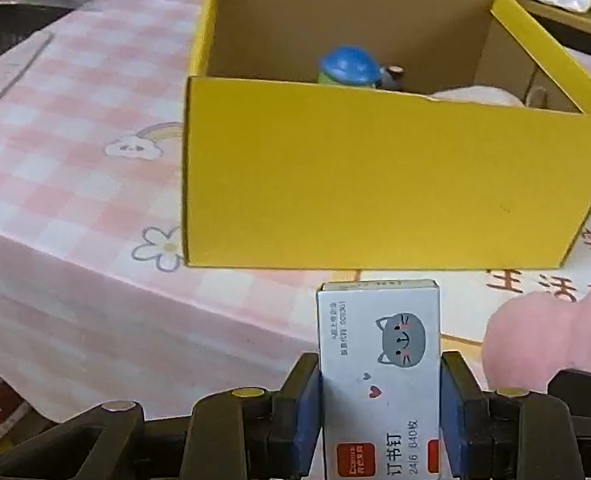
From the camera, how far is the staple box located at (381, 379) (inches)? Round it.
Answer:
The distance between the lens and the staple box located at (381, 379) is 5 in.
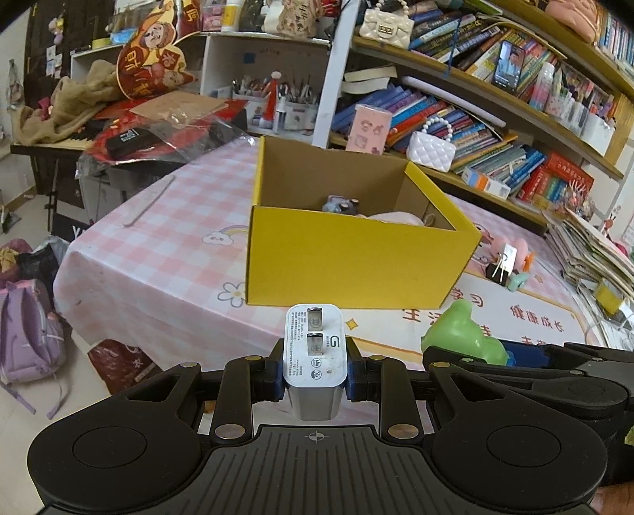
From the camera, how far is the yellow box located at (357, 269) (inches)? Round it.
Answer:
The distance between the lens and the yellow box located at (357, 269) is 11 in.
